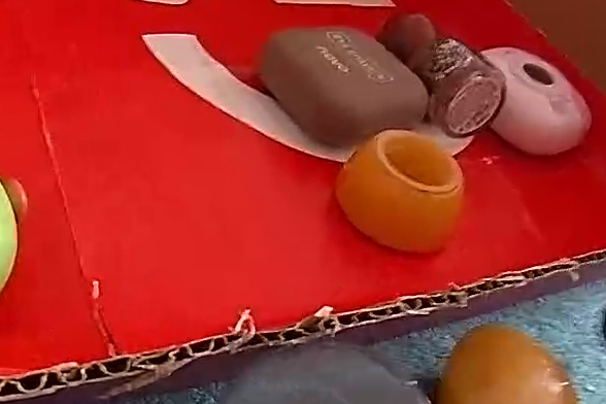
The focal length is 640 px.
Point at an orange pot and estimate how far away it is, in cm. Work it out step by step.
Location: (401, 191)
Opposite edges: (340, 169), (463, 210)
Size in the image = sqrt((463 - 340)^2 + (210 - 169)^2) = 130 px
Actual size: about 3.6 cm
Depth = focal length * actual size / size in the image = 640 * 3.6 / 130 = 17.7 cm
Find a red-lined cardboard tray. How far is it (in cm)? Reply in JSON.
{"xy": [116, 365], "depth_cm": 8.9}
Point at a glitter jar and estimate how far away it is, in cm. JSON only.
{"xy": [461, 82], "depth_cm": 19.5}
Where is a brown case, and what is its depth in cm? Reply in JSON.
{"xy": [339, 88], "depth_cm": 18.4}
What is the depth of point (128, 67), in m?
0.199
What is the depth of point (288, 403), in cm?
10.4
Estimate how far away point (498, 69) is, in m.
0.200
